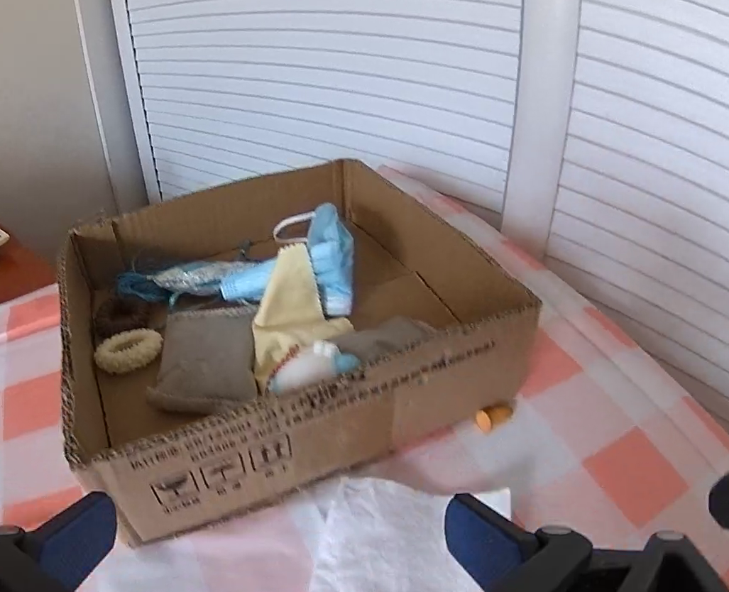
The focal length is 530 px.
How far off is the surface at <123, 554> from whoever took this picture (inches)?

approximately 8.9 inches

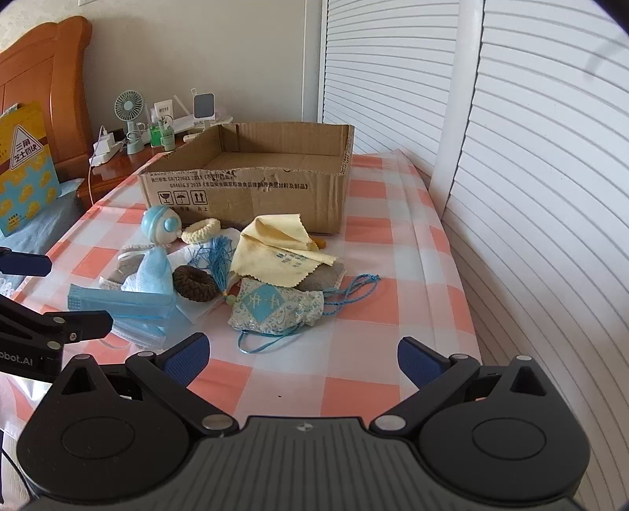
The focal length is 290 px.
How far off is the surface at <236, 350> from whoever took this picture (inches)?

approximately 8.6 inches

